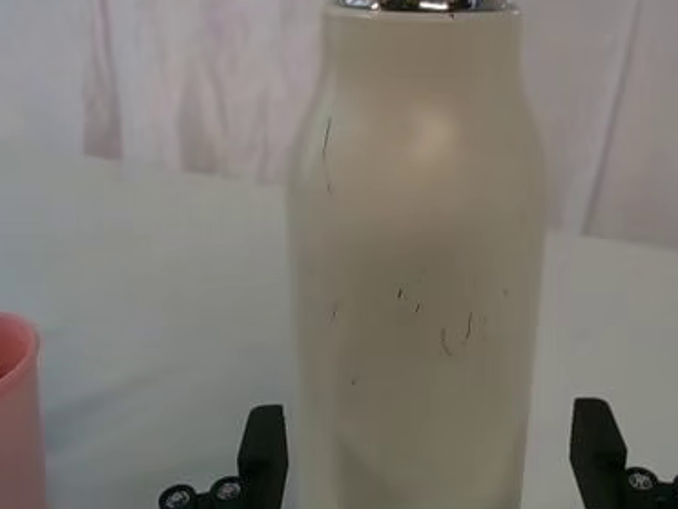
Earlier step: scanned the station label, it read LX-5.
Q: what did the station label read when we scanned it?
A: The station label read LX-5.
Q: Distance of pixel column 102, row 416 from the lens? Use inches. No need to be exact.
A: 14 in.
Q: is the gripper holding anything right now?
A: Doesn't look like it, jaws are open
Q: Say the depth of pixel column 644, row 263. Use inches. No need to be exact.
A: 20 in.
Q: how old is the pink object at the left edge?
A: can't tell from the photo
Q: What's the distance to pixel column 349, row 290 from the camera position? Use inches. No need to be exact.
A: 6 in.
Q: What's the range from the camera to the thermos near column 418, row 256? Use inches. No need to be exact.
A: 6 in.
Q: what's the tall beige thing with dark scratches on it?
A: a bottle, looks like a thermos
